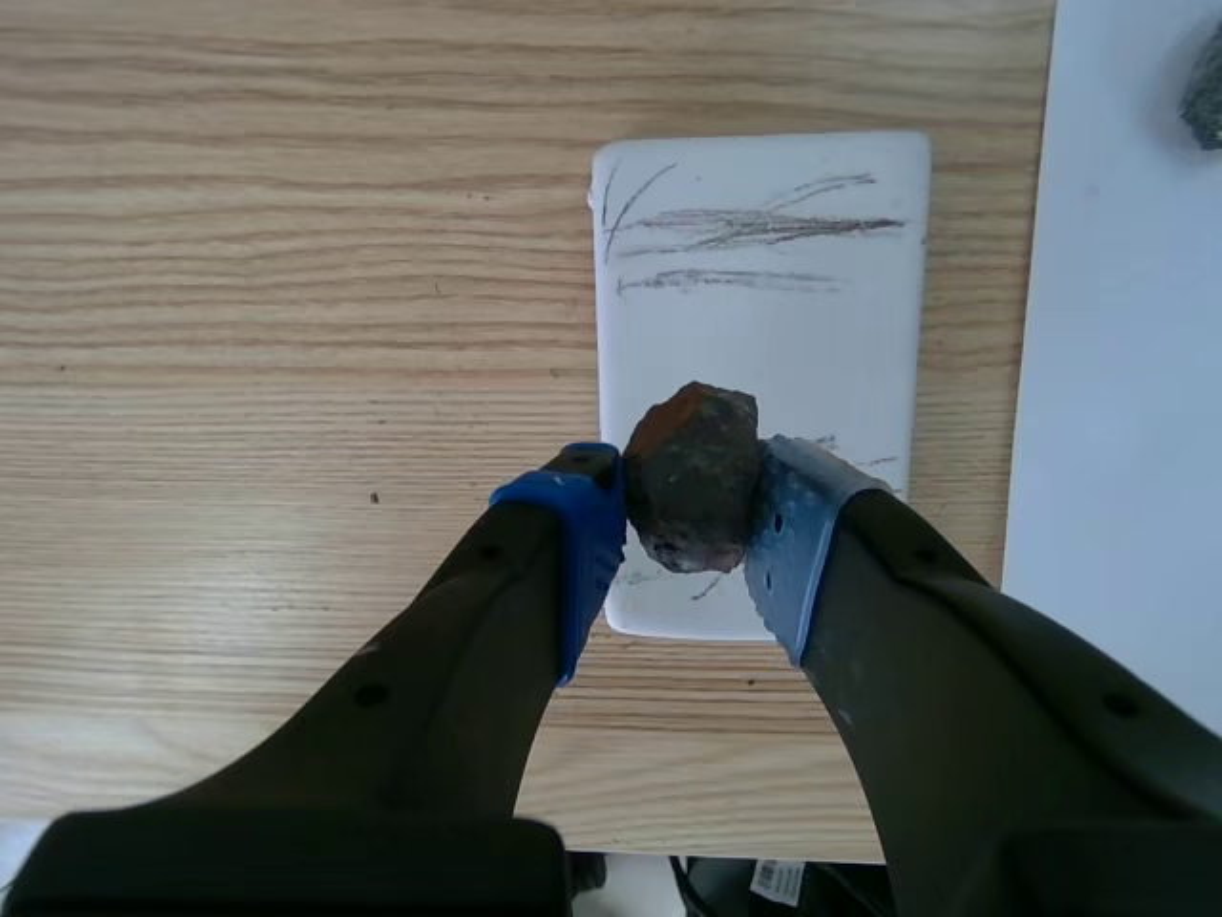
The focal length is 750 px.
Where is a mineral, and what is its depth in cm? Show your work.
Position in the image: (692, 476)
Endpoints: (693, 383), (693, 572)
Span in the image = 572 - 383 = 189 px
Physical span: about 3.3 cm
Distance = focal length * physical span / span in the image = 750 * 3.3 / 189 = 13.1 cm
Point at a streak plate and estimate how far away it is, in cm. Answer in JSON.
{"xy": [764, 325], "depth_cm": 14.3}
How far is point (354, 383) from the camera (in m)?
0.17
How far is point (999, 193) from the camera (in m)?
0.15
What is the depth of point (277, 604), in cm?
18.3
